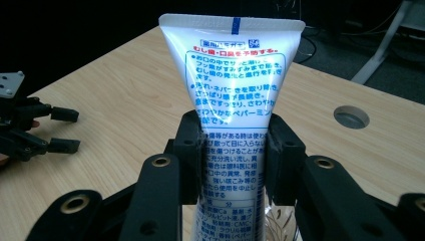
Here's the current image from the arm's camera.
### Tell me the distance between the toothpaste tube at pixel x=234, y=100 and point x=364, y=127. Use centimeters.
Around 31.9 cm

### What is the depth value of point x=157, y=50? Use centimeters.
Around 54.3 cm

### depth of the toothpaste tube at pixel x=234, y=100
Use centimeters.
Around 8.6 cm

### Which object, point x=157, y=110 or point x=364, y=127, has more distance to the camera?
Point x=157, y=110

